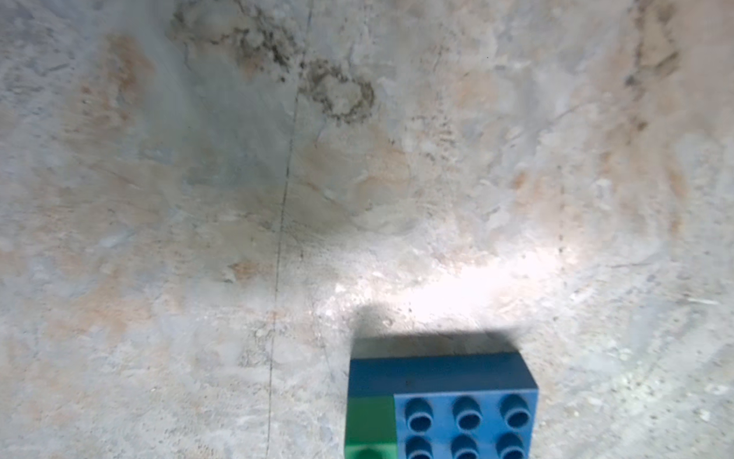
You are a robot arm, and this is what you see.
Camera-to-surface at (546,82) range?
11.3 centimeters
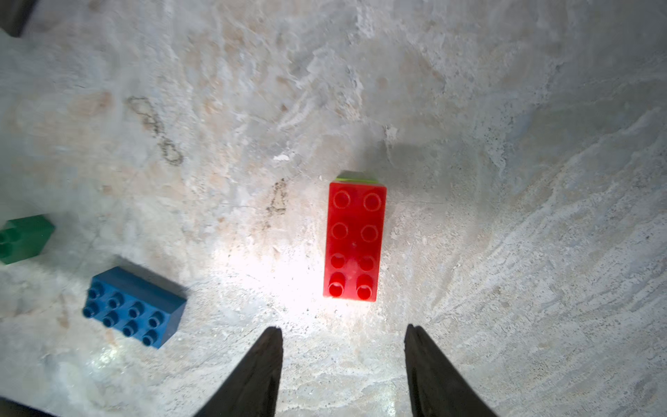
Camera-to-surface at (111,227) range?
18.4 centimeters
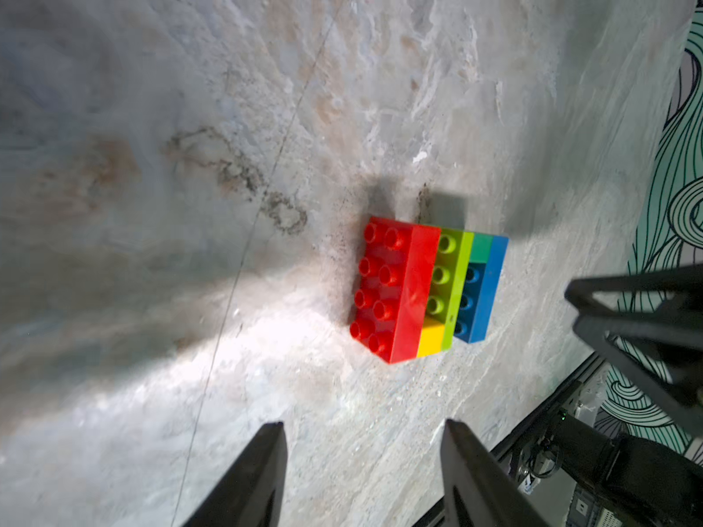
Camera-to-surface at (74,161) range?
8.8 centimeters
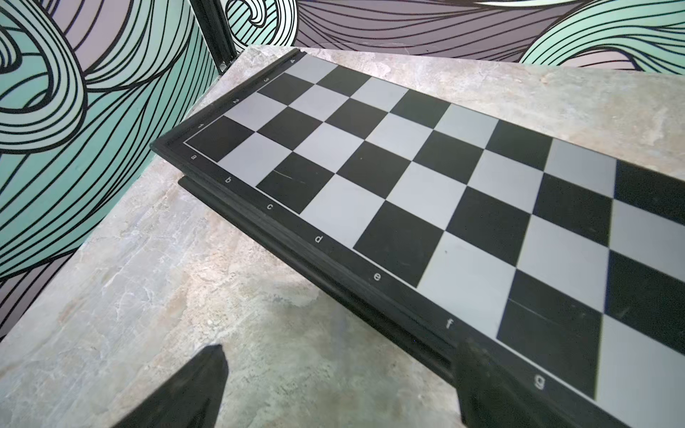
Camera-to-surface at (93,361) range?
14.7 centimeters
